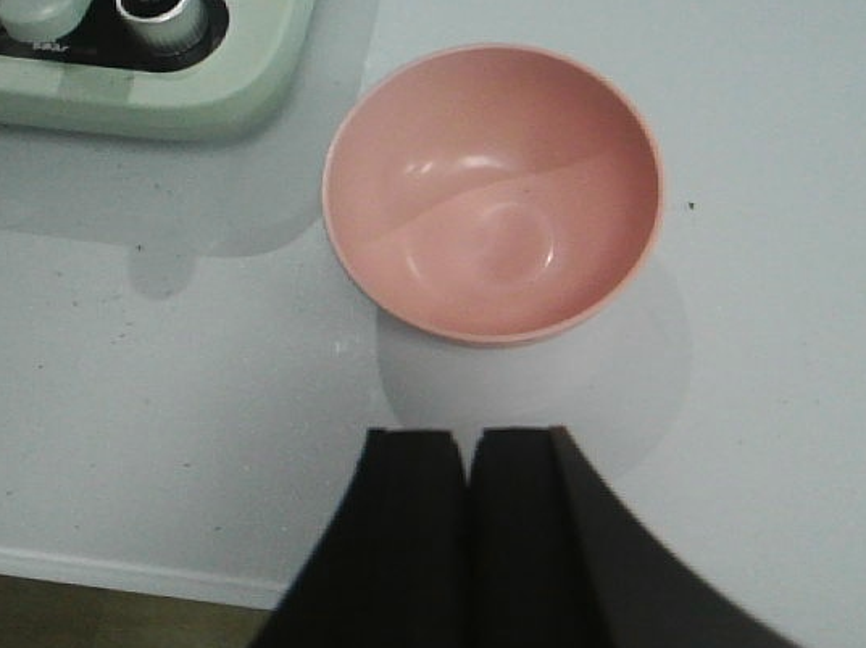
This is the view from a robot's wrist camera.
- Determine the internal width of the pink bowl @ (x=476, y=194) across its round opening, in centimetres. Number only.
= 12.5
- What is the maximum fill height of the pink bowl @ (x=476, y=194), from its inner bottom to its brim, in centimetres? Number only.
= 4.9
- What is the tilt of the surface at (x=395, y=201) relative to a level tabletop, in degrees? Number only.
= 37
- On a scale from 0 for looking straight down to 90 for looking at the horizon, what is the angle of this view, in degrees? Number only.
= 20
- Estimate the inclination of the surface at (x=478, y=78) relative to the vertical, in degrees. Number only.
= 27
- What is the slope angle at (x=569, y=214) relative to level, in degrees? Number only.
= 9
